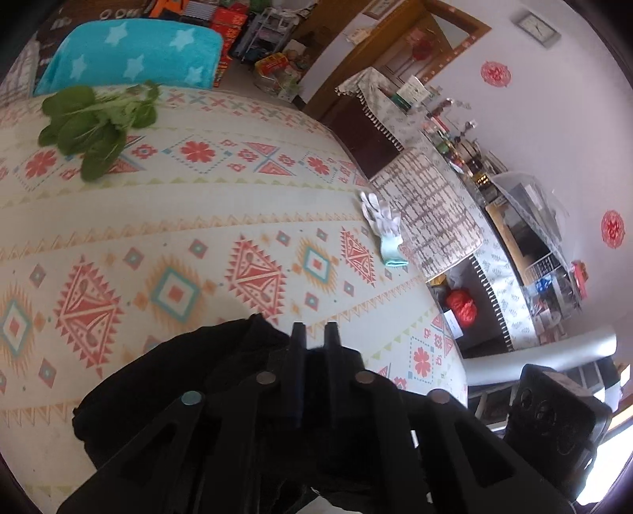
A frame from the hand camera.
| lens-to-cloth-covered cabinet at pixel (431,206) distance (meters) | 0.72 |
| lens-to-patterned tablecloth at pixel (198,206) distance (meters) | 0.26 |
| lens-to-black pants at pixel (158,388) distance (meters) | 0.13 |
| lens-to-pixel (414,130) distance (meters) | 1.20 |
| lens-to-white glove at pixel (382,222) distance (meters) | 0.47 |
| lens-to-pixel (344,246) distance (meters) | 0.39 |
